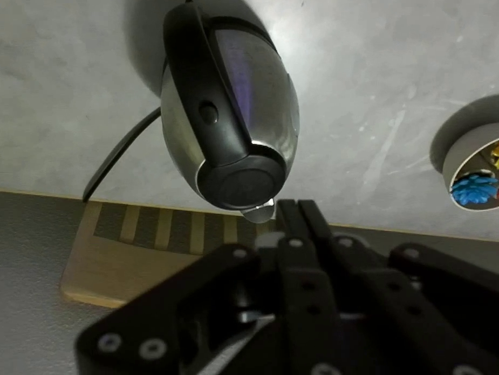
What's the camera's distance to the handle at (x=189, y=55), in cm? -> approximately 30.7 cm
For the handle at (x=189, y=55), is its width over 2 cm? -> yes
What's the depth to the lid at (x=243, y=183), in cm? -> approximately 36.0 cm
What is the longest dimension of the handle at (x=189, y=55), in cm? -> approximately 13.8 cm
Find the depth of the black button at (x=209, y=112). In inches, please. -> approximately 12.4 in
